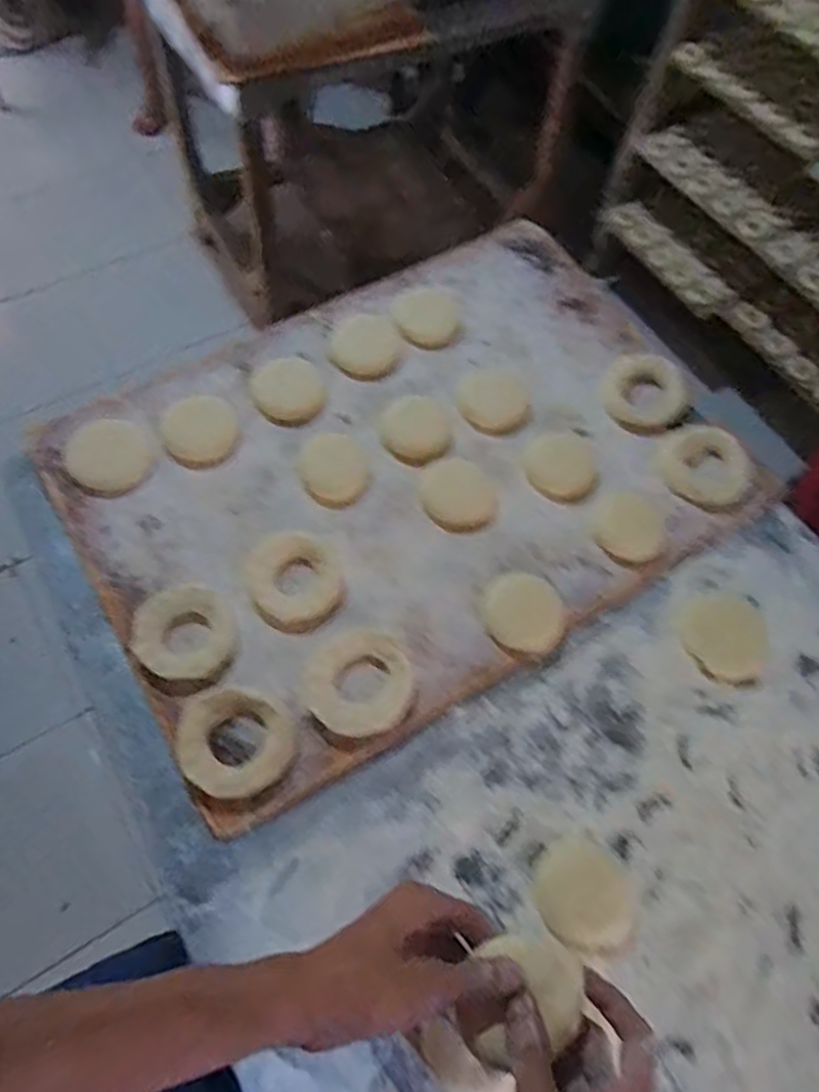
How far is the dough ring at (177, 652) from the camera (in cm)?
56.4
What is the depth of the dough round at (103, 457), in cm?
64.2
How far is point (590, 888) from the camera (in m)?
0.494
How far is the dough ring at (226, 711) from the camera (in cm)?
52.4
